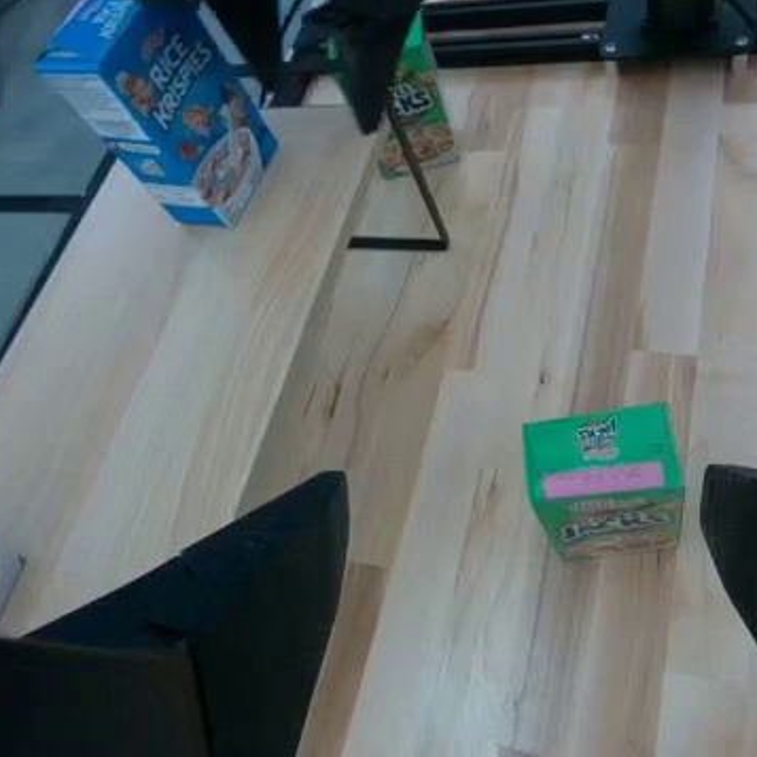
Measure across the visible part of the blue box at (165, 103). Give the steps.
True span ≈ 8.1 cm
Edge pixels: (114, 151), (221, 52)
Span in pixels = √((221 − 114)² + (151 − 52)²) = 146 px
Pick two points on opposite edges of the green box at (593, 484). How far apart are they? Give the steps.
True span ≈ 7.1 cm
Edge pixels: (528, 495), (681, 471)
Span in pixels = √((681 − 528)² + (495 − 471)²) = 155 px
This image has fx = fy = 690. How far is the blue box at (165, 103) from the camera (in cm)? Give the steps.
Depth = focal length × true span / span in pixels = 690 × 8.1 / 146 = 38.3 cm
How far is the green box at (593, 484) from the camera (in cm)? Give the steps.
Depth = focal length × true span / span in pixels = 690 × 7.1 / 155 = 31.6 cm
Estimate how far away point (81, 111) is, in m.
0.357
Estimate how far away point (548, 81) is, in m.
0.631
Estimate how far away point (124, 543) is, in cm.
33.3
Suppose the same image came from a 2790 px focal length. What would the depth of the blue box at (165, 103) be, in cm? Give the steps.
Depth = focal length × true span / span in pixels = 2790 × 8.1 / 146 = 154.8 cm
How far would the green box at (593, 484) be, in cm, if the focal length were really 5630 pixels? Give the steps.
Depth = focal length × true span / span in pixels = 5630 × 7.1 / 155 = 257.9 cm
